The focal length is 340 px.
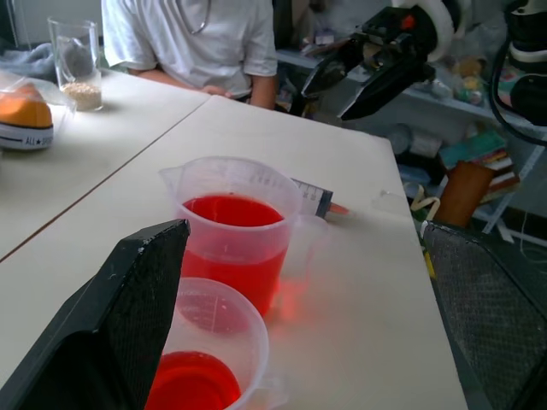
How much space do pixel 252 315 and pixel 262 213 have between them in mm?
102

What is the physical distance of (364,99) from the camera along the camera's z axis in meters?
0.257

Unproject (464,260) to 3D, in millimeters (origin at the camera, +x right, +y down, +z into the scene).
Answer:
(46, 13, 81)

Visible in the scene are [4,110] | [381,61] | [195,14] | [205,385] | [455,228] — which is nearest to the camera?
[455,228]

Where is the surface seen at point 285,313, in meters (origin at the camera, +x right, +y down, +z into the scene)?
(0.010, 0.087, 0.272)

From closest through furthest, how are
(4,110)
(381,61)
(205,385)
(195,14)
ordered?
(205,385) → (381,61) → (4,110) → (195,14)

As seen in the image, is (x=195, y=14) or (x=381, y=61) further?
(x=195, y=14)

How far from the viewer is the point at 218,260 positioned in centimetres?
21.0

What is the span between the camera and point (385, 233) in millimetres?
394

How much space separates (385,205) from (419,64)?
228mm

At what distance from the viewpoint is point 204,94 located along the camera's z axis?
27.74 inches

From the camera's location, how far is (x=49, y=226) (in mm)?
305

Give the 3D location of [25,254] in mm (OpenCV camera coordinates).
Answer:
(-205, 40, 274)

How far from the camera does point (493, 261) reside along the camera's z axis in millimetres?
69

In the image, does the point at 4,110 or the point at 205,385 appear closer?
the point at 205,385

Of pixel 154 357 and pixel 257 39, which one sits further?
pixel 257 39

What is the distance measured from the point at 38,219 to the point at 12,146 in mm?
122

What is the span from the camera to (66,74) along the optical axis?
488mm

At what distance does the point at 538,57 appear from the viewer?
0.278 m

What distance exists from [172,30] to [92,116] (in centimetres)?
52.8

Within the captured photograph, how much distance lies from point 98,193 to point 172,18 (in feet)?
2.403

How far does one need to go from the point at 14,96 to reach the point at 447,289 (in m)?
0.442

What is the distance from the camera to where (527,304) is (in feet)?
0.197
